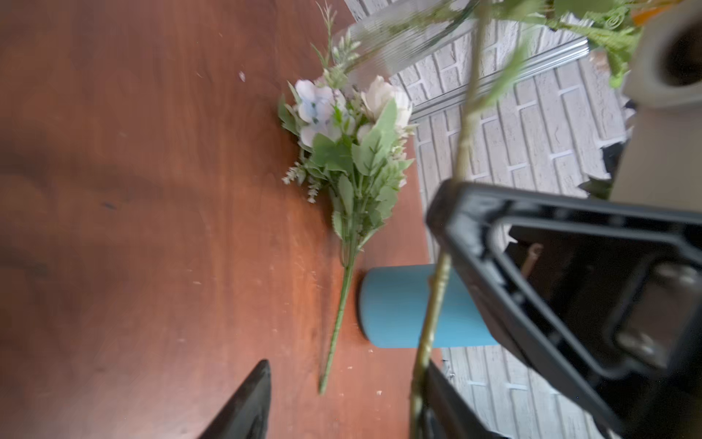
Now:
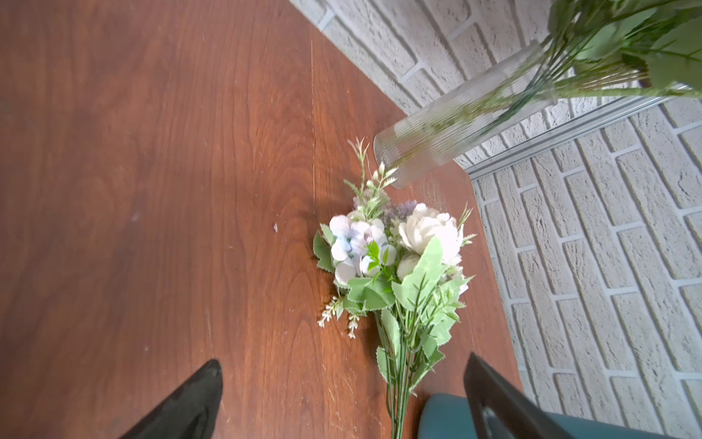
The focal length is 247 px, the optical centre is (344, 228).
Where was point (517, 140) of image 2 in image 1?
[451, 85]
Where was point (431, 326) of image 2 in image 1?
[377, 201]
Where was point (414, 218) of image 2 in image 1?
[374, 85]
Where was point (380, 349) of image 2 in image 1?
[335, 213]
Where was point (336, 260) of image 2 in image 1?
[302, 121]
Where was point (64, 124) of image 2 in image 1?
out of view
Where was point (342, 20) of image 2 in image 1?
out of view
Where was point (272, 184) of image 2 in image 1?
[236, 33]
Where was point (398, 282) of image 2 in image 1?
[357, 144]
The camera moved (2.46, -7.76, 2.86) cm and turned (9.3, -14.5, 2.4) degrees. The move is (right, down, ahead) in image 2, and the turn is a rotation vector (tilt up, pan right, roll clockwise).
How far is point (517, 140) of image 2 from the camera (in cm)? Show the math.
Same point in image 1: (451, 85)
Lens distortion: small, but non-square pixels can throw off triangulation
Estimated depth: about 65.8 cm
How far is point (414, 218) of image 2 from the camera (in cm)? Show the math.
Same point in image 1: (374, 85)
Lens distortion: small, but non-square pixels can throw off triangulation
Estimated depth: about 19.4 cm
